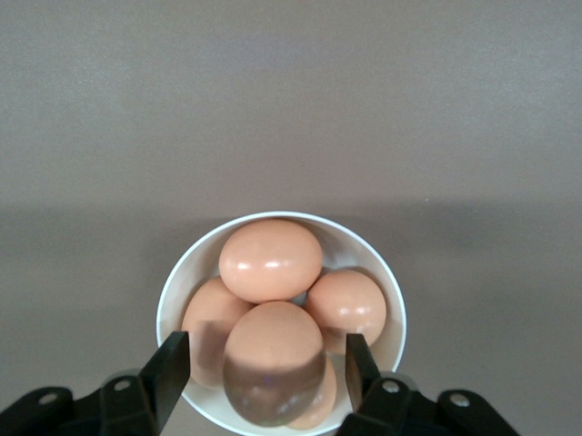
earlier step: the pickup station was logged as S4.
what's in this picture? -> a white bowl holding several brown eggs sits on a plain grey surface, with the two black jaws of a gripper at the bottom edge.
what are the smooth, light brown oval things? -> they're brown eggs.
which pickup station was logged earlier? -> the pickup station was logged as S4.
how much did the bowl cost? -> i can't tell what the bowl cost from a photo.
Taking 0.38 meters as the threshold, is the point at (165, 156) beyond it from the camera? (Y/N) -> N
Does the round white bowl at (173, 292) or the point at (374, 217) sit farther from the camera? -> the point at (374, 217)
